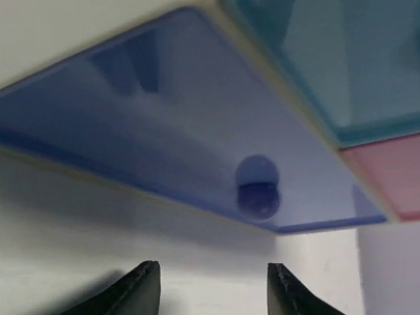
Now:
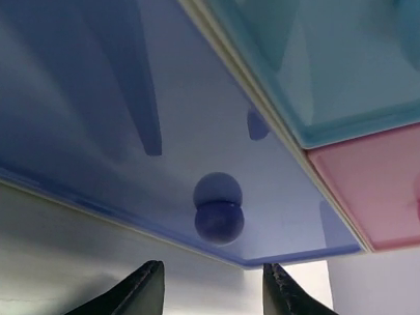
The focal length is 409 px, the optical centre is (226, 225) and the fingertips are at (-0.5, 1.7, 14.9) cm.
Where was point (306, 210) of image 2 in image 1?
[339, 186]
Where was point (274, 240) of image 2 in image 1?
[308, 210]
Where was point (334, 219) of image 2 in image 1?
[364, 196]
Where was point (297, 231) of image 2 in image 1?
[330, 203]
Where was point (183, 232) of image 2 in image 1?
[222, 206]
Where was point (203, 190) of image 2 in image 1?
[244, 172]
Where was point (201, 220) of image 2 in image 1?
[242, 199]
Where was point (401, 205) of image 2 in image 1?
out of view
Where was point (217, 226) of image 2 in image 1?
[256, 205]
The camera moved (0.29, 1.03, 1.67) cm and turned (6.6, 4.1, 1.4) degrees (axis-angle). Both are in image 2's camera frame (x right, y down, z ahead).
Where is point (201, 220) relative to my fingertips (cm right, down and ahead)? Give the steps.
In image 1: (242, 199)
Lens distortion: small
With the camera's turn undone = (242, 199) rotated by (-6.6, -4.1, -1.4) degrees = (213, 246)
Parallax in y = 246 - 220 = 26 px
Pixels from centre = 246 - 225 = 21 px
Depth = (focal length * move down - pixels from centre * move ahead) / parallax = (409 * 1.03 - 21 * 1.67) / 26 = (421.27 - 35.07) / 26 = 386.2 / 26 = 14.9 cm
Right of the camera = (x - centre x) * depth / focal length = (201 - 226) * 14.9 / 409 = -0.9 cm
Down from the camera = (y - centre y) * depth / focal length = (220 - 225) * 14.9 / 409 = -0.2 cm
Offset = (right, down, depth) - fingertips = (-0.9, -0.2, 14.9) - (-0.5, 1.7, 14.9) = (-0.4, -1.9, 0.0) cm
Would the fingertips close on that exact spot? maybe
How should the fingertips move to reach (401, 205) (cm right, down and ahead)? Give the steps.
In image 1: out of view, so can't triangulate
Estimated depth ~ 16.1 cm
Right of the camera = (x - centre x) * depth / focal length = (401 - 226) * 16.1 / 409 = 6.9 cm
Down from the camera = (y - centre y) * depth / focal length = (205 - 225) * 16.1 / 409 = -0.8 cm
Offset = (right, down, depth) - fingertips = (6.9, -0.8, 16.1) - (-0.5, 1.7, 14.9) = (7.4, -2.5, 1.2) cm
Would the fingertips close on that exact spot? no
